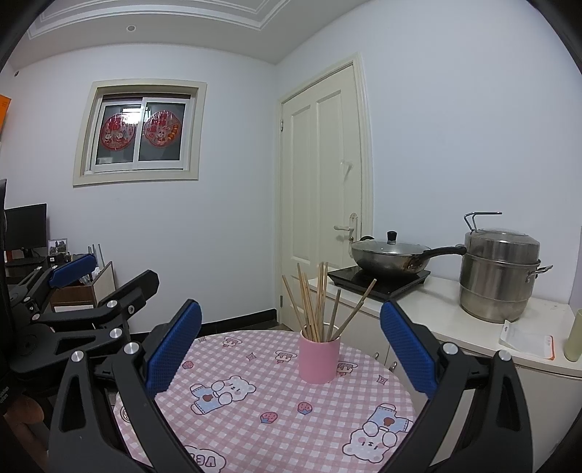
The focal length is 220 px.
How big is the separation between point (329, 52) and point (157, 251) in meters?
1.950

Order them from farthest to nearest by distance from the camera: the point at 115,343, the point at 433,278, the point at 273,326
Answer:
the point at 273,326, the point at 433,278, the point at 115,343

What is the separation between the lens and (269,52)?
1.603m

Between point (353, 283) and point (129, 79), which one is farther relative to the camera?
point (129, 79)

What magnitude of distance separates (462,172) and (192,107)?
6.198 ft

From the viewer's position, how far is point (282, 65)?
5.664 feet

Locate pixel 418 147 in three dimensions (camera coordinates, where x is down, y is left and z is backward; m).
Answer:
(-0.414, -0.598, -0.863)

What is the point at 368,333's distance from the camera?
593mm

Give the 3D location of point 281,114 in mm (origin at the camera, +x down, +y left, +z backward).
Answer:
(-1087, 73, -1781)

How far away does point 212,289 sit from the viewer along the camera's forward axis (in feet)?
5.628

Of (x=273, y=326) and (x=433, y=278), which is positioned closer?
(x=433, y=278)

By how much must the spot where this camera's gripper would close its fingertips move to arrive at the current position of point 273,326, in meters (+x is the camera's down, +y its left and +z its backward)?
(0.770, 0.152, -1.800)

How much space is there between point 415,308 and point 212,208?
152.3 cm

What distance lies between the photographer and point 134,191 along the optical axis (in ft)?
4.323

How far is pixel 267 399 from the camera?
33.5 cm

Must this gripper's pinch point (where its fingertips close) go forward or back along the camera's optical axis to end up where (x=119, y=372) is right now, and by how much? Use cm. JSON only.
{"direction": "back", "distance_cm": 7.9}

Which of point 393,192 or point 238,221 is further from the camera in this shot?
point 238,221

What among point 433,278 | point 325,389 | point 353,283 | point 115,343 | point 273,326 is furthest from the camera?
point 273,326

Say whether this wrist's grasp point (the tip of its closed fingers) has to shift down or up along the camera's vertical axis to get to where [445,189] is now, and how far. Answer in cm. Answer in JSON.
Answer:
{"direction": "up", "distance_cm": 24.2}

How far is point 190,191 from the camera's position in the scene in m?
1.552

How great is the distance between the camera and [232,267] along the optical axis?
1793 millimetres

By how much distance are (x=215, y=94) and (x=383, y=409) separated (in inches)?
83.09

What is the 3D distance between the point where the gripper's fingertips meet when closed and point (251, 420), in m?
0.315

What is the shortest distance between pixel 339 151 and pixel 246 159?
826 mm

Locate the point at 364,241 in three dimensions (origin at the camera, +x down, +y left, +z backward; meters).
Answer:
(0.016, -0.307, -0.897)

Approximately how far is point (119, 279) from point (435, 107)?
220.1cm

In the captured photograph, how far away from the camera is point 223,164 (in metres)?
1.667
